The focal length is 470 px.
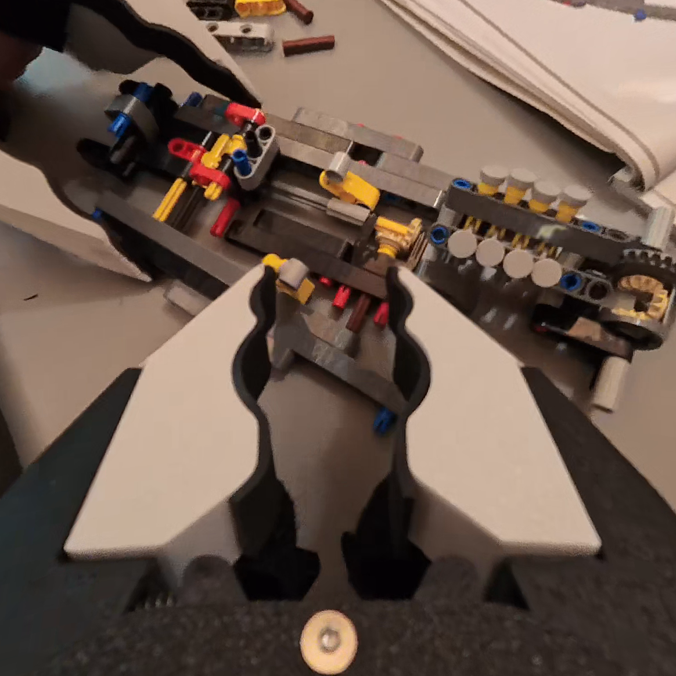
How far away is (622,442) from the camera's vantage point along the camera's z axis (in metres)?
0.150

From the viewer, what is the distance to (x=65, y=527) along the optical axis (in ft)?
0.217

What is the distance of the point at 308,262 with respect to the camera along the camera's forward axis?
0.170 meters

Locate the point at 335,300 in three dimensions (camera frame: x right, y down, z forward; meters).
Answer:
(-0.001, -0.014, 0.167)

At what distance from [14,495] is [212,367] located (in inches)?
1.47

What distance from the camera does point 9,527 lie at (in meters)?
0.066

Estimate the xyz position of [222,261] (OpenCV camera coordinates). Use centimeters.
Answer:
(-4.3, -2.9, 17.3)

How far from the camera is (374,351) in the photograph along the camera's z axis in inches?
6.54

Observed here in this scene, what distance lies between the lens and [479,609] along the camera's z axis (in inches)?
2.11

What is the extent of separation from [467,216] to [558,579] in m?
0.116

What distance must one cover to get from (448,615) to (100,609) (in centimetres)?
4.1

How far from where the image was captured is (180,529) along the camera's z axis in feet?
0.215

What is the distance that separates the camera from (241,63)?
0.690ft

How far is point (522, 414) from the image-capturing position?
3.29 inches

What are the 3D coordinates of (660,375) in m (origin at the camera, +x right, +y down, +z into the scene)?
(0.106, 0.012, 0.155)

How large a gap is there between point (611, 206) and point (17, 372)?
23.1 centimetres
